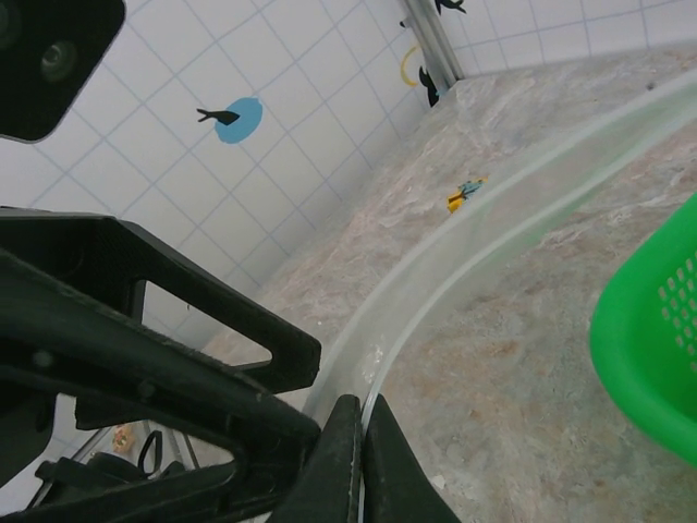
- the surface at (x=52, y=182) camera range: 53.5 centimetres
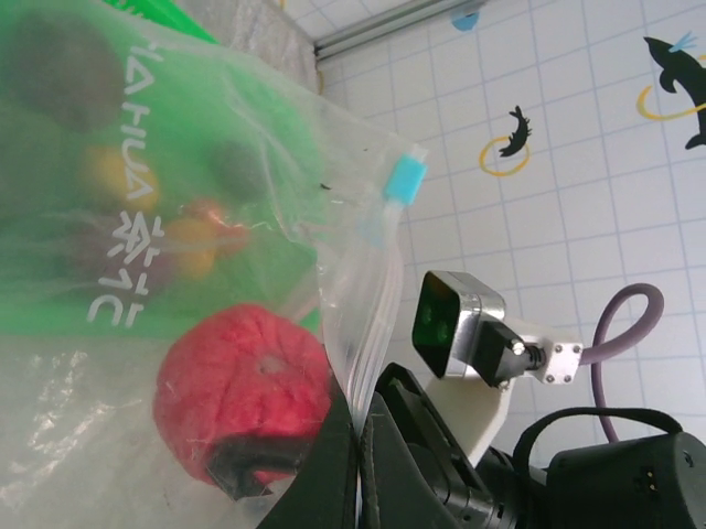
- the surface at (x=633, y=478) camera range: 17.5 centimetres
